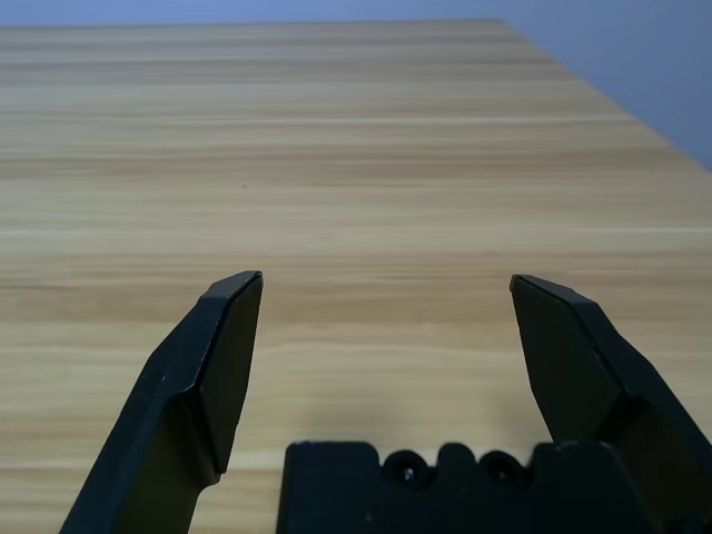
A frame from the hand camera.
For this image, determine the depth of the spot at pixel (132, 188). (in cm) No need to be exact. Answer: About 34 centimetres from the camera.
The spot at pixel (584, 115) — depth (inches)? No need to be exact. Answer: Depth: 16 inches.
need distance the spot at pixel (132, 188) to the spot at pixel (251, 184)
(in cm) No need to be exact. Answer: About 9 centimetres apart.
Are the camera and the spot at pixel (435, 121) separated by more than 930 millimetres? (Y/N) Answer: N
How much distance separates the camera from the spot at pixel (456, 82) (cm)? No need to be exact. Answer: Somewhere near 45 centimetres.
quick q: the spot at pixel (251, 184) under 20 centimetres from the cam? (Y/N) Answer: N
